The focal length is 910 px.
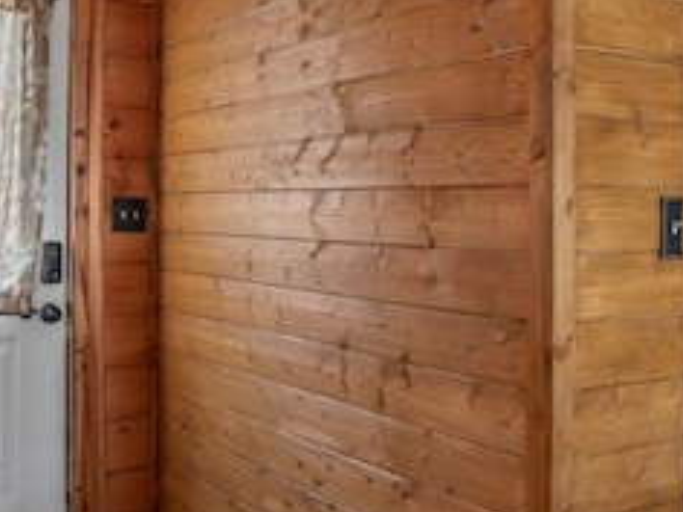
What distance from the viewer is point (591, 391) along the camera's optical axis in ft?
6.14

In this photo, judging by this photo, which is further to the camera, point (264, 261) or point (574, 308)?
point (264, 261)

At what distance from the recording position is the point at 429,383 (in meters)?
2.07

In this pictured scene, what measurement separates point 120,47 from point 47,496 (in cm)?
163

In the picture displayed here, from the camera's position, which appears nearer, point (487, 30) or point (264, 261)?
point (487, 30)

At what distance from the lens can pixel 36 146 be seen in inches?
124

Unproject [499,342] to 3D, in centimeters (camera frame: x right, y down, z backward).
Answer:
(32, 17, -189)

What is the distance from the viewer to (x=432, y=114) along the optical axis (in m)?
2.03

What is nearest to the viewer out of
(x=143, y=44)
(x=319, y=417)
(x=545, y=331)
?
(x=545, y=331)

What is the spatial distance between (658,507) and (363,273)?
2.72 ft

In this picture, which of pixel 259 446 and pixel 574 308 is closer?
pixel 574 308

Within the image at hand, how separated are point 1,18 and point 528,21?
2.04 m

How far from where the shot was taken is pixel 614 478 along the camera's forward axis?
6.29 feet

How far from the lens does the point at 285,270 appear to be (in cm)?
255

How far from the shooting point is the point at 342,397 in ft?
7.69

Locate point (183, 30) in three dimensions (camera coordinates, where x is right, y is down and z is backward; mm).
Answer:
(-546, -779, -3060)

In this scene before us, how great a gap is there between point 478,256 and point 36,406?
1958mm

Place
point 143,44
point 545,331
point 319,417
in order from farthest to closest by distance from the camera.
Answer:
point 143,44 → point 319,417 → point 545,331

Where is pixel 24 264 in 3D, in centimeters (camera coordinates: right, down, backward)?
(-112, 3, -314)

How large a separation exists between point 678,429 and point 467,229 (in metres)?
0.63

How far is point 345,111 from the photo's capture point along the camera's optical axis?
90.4 inches

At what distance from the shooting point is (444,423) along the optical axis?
2038 millimetres

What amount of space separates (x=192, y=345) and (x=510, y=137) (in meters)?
1.56
